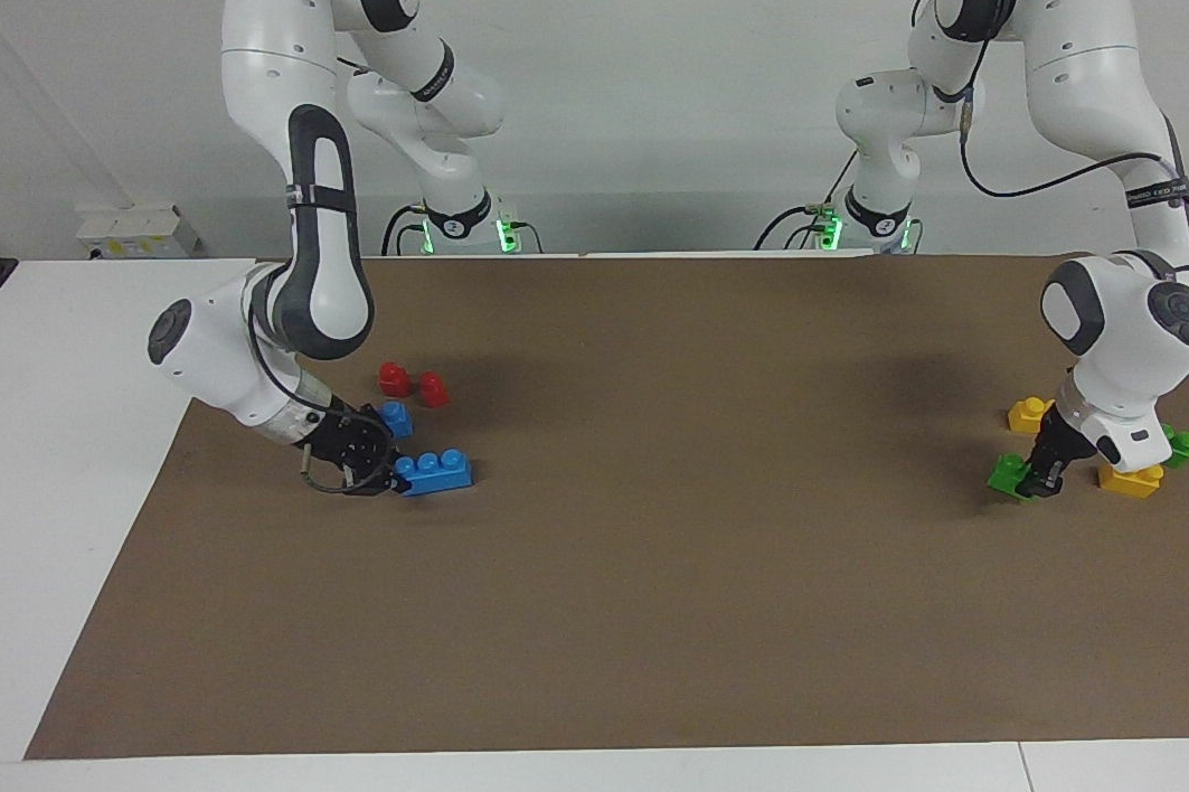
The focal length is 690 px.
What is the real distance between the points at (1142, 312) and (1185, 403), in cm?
52.9
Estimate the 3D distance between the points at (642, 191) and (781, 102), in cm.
44.0
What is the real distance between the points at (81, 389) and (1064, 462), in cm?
140.2
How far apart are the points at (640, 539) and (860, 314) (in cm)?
55.0
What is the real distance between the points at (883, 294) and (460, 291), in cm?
73.5
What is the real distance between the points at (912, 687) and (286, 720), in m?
0.733
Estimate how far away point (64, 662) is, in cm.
82.2
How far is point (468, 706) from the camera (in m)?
0.806
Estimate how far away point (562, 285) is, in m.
1.200
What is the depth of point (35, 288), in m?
1.172
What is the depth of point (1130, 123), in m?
0.734
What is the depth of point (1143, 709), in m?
0.816
